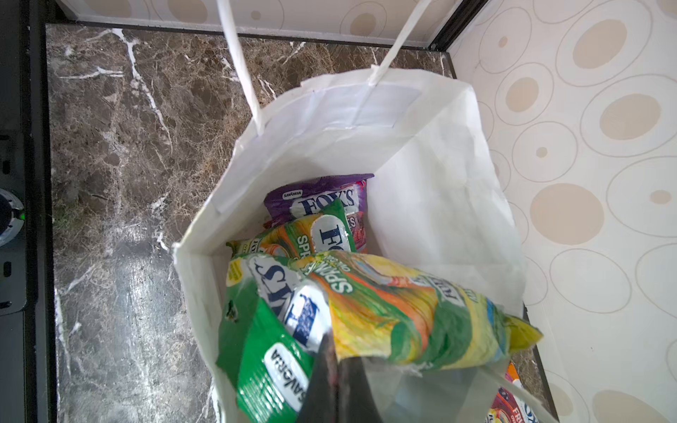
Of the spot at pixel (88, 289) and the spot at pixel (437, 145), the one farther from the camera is the spot at pixel (88, 289).
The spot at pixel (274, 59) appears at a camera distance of 0.419 m.
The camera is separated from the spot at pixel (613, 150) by 0.358 m.
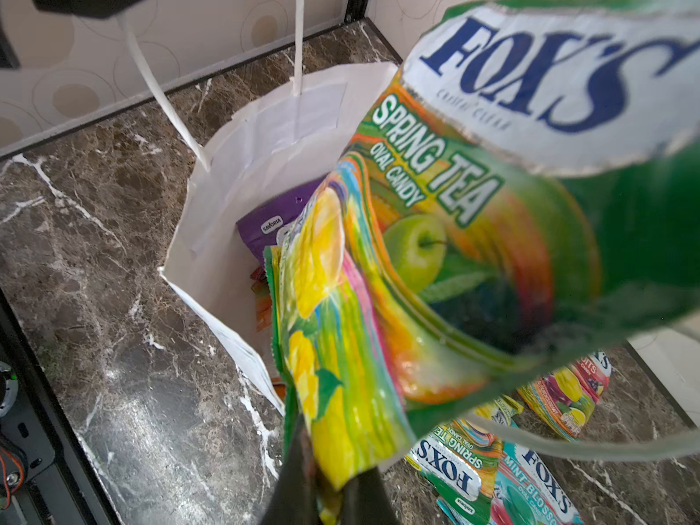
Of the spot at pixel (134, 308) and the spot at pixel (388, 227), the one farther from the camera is the spot at pixel (134, 308).
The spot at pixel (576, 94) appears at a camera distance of 0.067 m.
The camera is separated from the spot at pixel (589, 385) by 0.453 m.
